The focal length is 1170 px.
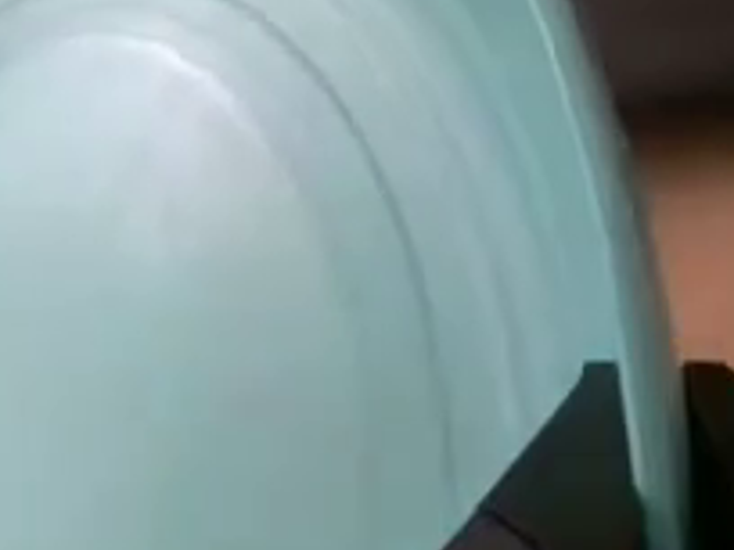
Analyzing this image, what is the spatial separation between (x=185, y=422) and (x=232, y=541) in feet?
0.058

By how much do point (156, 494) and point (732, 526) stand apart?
0.332 feet

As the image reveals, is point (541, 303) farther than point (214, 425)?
No

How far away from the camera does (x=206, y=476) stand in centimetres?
15.8

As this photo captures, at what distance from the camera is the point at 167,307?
0.166 m

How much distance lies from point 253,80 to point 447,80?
0.035 meters

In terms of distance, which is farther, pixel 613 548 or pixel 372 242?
pixel 372 242

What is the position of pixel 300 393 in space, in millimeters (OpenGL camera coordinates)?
(-8, -15, -149)

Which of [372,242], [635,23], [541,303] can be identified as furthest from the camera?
[635,23]

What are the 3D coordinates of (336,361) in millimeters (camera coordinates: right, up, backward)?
(-3, -10, -146)

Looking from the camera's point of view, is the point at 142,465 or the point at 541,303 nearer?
the point at 541,303

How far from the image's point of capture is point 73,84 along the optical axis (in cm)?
18.2

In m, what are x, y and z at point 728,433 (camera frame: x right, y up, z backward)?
(0.027, -0.012, -0.085)

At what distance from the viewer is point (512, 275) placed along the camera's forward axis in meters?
0.126

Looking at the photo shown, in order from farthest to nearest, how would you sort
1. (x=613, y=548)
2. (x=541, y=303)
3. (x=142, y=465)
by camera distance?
(x=142, y=465)
(x=541, y=303)
(x=613, y=548)

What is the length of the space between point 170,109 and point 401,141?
43 millimetres

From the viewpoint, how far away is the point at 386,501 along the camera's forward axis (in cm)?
13.9

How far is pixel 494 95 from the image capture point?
4.89 inches

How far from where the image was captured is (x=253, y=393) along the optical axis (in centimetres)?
15.4

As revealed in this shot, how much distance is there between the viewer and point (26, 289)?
18.5cm

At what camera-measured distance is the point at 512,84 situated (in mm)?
121

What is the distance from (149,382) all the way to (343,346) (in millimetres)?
34

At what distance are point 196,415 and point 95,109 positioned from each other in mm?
50
